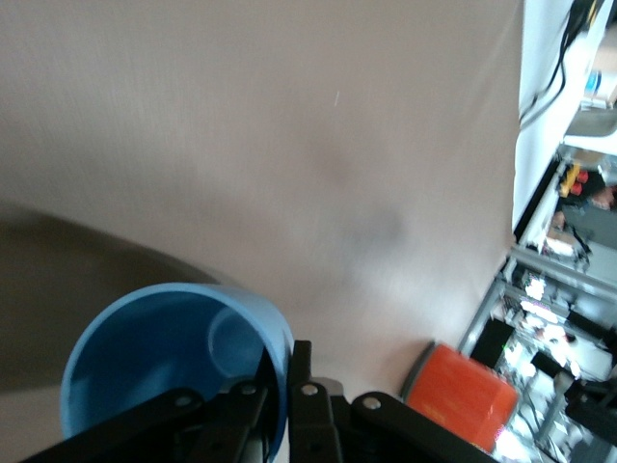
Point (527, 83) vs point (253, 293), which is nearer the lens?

The nearer one is point (253, 293).

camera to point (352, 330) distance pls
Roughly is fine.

The camera is 428mm from point (352, 330).

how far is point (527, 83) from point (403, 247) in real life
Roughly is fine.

383mm or so.

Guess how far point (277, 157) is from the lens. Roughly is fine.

225mm or so.

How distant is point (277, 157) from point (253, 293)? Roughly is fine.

Approximately 93mm.

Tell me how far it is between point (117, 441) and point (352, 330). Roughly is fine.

roughly 353mm

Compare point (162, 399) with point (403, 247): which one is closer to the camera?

Point (162, 399) is closer.

